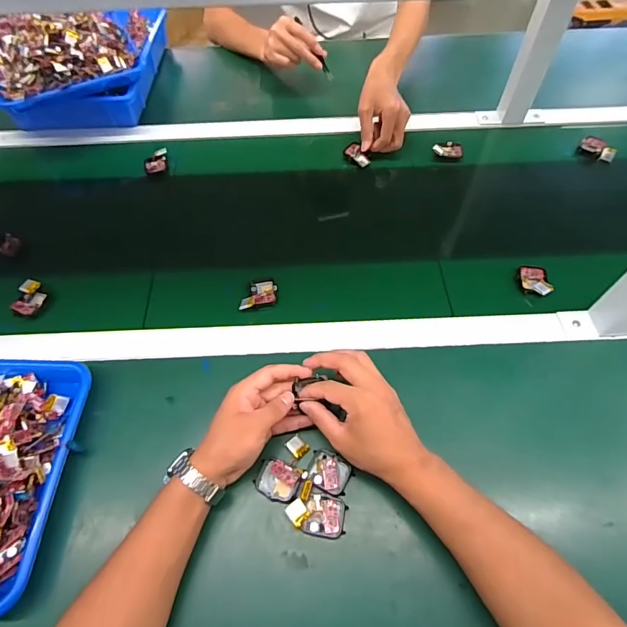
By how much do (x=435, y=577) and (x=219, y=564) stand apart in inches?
8.08

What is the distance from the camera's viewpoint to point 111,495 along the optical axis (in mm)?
475

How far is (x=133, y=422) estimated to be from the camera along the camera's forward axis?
51.0 centimetres

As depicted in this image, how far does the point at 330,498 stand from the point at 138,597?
7.37 inches

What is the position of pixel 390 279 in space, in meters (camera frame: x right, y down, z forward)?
(0.113, -0.050, 0.617)

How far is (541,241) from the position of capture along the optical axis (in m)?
0.874

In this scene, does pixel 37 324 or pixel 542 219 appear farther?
pixel 542 219

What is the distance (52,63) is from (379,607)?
0.880m

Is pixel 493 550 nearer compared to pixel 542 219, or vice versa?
pixel 493 550

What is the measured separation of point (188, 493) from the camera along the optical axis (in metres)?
0.385

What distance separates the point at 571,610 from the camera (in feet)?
1.046

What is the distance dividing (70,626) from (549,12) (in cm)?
90.2

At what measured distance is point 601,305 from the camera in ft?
1.667

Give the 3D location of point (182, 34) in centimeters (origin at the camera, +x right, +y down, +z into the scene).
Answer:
(-66.0, -140.5, 210.2)

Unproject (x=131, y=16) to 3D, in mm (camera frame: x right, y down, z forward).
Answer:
(-379, -618, 869)

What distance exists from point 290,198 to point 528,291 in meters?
0.852

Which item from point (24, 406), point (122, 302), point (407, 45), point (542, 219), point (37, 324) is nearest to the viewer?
point (24, 406)

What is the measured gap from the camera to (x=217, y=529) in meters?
0.413

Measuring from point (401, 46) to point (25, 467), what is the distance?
809 millimetres

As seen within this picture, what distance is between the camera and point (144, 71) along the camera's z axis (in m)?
0.753

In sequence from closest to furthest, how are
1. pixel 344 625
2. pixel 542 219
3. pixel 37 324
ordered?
pixel 344 625
pixel 37 324
pixel 542 219

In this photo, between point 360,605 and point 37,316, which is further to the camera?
point 37,316

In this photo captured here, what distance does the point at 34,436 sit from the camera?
45.7cm
